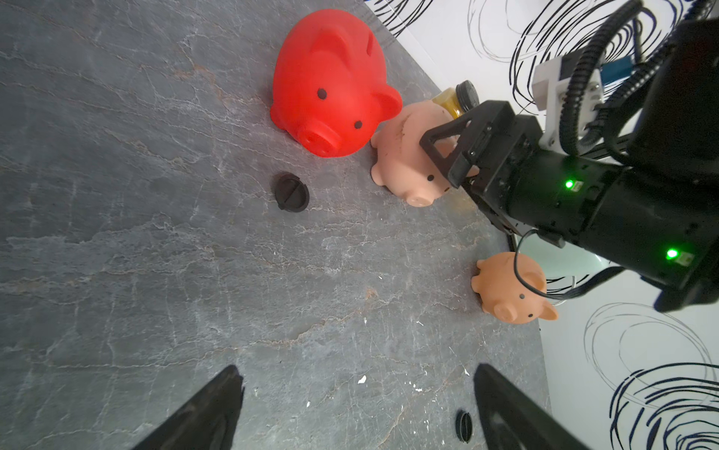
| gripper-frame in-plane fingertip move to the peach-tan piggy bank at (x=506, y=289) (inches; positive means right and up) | [10, -7] |
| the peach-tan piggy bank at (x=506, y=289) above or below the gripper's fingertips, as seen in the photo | above |
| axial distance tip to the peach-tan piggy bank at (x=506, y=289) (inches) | 10 |
